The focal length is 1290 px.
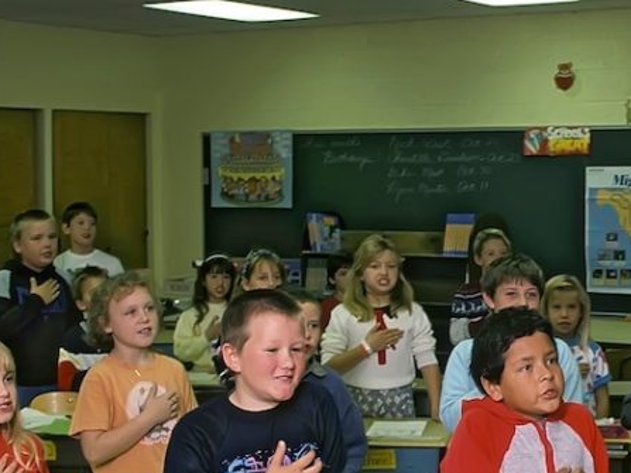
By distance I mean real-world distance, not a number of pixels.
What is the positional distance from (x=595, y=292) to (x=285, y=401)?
5617 mm

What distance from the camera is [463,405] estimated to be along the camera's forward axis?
10.1 feet

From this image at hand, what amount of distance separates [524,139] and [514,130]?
9 cm

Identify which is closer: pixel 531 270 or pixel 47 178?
pixel 531 270

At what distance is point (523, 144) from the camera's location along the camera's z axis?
818cm

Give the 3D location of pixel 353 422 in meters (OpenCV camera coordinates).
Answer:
(0.10, 0.50, 3.44)

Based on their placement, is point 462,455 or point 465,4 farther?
point 465,4

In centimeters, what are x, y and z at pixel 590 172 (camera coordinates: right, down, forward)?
(171, -39, 795)

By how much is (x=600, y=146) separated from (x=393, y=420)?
3657 mm

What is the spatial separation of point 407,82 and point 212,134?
1.60 meters

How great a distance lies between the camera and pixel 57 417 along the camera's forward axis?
488 cm

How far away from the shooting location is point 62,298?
5597 millimetres

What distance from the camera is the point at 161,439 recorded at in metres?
3.58

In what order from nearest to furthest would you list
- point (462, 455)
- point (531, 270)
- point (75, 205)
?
point (462, 455) → point (531, 270) → point (75, 205)

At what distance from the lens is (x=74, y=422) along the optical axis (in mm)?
3486

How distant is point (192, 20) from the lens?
8.46 meters

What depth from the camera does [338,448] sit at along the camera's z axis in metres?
2.71

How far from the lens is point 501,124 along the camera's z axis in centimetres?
826

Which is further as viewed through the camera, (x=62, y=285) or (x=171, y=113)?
(x=171, y=113)

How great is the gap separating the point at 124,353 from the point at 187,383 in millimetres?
209

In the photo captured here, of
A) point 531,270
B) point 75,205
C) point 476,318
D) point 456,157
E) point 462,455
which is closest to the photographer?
point 462,455

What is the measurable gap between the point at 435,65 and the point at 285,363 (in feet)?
20.0

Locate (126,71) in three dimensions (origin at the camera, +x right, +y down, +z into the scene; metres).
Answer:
(-1.36, -1.19, 9.39)
